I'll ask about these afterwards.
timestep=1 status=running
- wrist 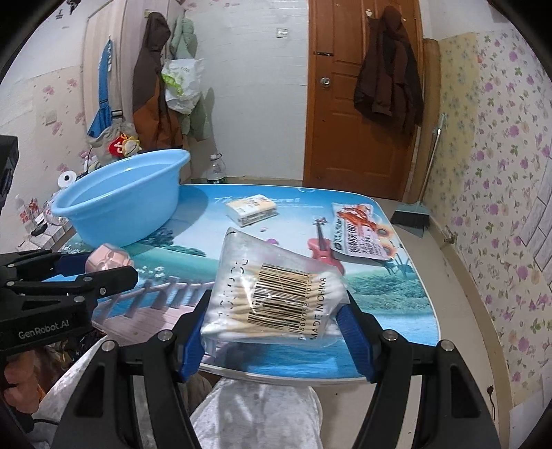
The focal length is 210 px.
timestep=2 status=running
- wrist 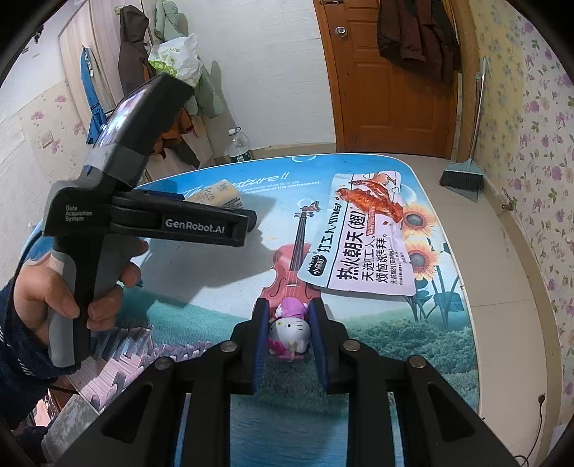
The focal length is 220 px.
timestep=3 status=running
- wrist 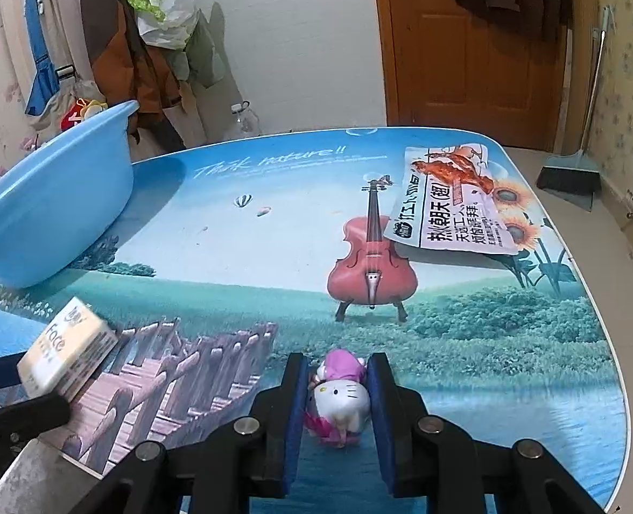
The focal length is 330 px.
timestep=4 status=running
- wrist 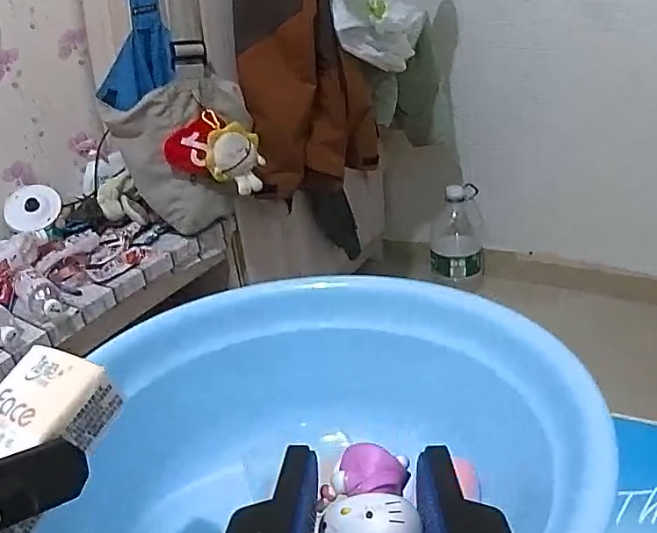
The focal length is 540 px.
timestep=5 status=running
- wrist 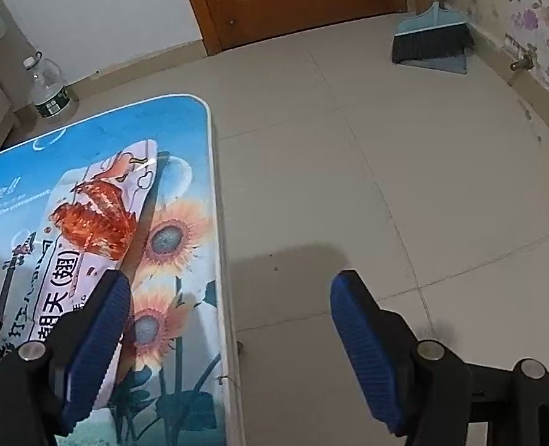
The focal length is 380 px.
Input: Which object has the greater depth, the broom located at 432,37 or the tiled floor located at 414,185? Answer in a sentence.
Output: Depth comparison of the broom located at 432,37 and the tiled floor located at 414,185: the farther is the broom.
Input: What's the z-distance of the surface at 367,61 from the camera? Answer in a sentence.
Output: The surface at 367,61 appears at a camera distance of 47 inches.
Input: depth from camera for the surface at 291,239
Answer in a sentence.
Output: The depth at the surface at 291,239 is 33 inches.
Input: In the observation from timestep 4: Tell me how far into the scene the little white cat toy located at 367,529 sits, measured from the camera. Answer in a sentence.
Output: The distance between the camera and the little white cat toy located at 367,529 comes out to 4 inches.
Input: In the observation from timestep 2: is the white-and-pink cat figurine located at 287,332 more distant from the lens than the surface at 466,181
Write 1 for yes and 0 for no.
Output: 0
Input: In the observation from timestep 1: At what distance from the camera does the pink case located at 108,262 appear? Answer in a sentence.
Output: The picture puts the pink case located at 108,262 at a depth of 5 inches.
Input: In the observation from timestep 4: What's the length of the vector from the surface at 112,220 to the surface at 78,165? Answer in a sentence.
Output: A straight line from the surface at 112,220 to the surface at 78,165 would be 10 inches long.
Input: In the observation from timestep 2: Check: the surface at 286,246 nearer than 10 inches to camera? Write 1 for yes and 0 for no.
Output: 1
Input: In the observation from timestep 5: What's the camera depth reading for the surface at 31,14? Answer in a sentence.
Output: The surface at 31,14 lies at roughly 44 inches from the camera.
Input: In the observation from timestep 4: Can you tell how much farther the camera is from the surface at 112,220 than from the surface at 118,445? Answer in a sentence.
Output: With the surface at 118,445 set to zero depth, the surface at 112,220 sits at 34 inches.
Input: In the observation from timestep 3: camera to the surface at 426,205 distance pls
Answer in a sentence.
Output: The camera is separated from the surface at 426,205 by 8 inches.
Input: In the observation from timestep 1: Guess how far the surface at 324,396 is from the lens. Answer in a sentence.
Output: Measured from the camera, the surface at 324,396 is 20 inches away.
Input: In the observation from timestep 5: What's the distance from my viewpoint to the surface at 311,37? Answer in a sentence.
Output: Measured from the camera, the surface at 311,37 is 54 inches away.
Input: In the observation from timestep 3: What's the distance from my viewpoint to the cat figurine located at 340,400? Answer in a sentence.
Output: The distance between the lens and the cat figurine located at 340,400 is 4 inches.
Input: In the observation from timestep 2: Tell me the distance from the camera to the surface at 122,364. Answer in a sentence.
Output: The surface at 122,364 lies at roughly 5 inches from the camera.
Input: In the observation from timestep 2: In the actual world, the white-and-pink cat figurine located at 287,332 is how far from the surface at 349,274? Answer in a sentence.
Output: distance from the white-and-pink cat figurine located at 287,332 to the surface at 349,274 is roughly 2 inches
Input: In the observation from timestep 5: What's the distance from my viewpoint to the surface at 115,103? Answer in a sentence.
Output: From where the picture was taken, the surface at 115,103 is about 54 inches away.
